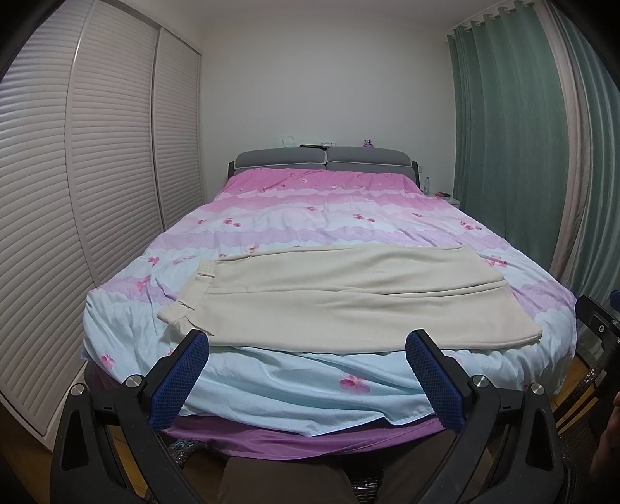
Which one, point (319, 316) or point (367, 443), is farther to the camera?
point (319, 316)

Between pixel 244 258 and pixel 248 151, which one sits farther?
pixel 248 151

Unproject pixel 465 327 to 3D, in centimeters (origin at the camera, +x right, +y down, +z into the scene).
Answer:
(36.7, 14.7, 45.2)

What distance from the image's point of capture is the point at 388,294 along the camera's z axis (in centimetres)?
58.7

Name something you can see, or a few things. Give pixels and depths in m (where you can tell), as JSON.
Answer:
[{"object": "slatted wardrobe", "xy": [76, 194]}, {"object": "bed", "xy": [295, 395], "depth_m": 0.335}]

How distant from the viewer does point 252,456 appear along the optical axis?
0.696 feet

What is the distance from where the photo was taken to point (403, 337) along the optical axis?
44.8 cm

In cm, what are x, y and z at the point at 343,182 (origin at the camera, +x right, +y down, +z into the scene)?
(27.8, -62.4, 173.7)

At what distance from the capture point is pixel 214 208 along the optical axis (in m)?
1.32

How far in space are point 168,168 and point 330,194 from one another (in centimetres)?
146.7

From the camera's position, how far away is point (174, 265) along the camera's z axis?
0.72 metres

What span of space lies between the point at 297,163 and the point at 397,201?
3.904 ft

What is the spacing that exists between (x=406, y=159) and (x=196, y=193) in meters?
2.30

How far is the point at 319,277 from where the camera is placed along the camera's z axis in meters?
0.66

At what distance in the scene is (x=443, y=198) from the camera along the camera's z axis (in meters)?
2.37

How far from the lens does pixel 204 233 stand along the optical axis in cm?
96.3

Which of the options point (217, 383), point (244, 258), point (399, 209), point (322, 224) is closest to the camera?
point (217, 383)

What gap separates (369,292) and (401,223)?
0.54 meters
